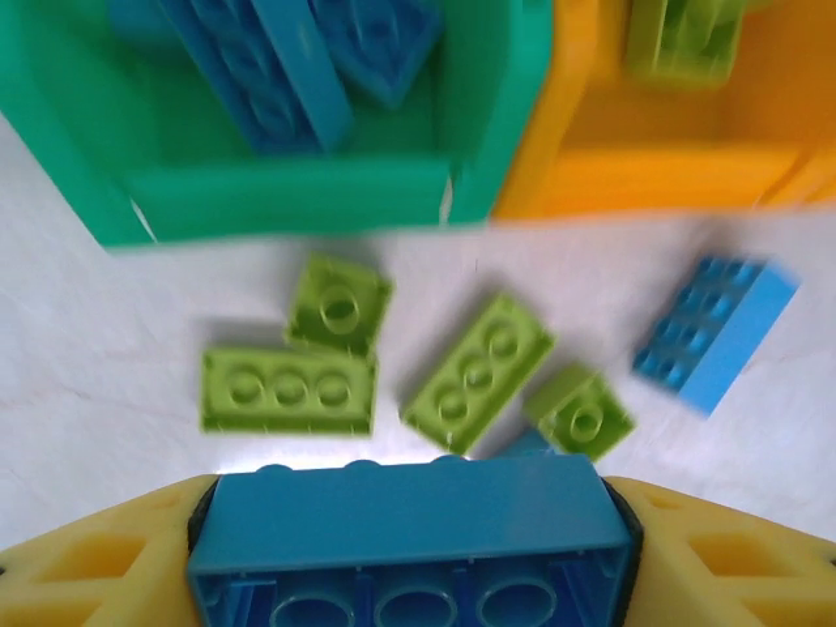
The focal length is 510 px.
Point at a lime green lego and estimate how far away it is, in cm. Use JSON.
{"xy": [500, 352], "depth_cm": 20.6}
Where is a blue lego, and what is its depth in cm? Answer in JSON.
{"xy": [698, 349], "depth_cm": 20.1}
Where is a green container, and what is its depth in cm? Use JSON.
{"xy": [135, 137], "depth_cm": 15.4}
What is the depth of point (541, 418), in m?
0.199
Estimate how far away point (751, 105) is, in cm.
19.8
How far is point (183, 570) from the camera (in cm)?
7.1
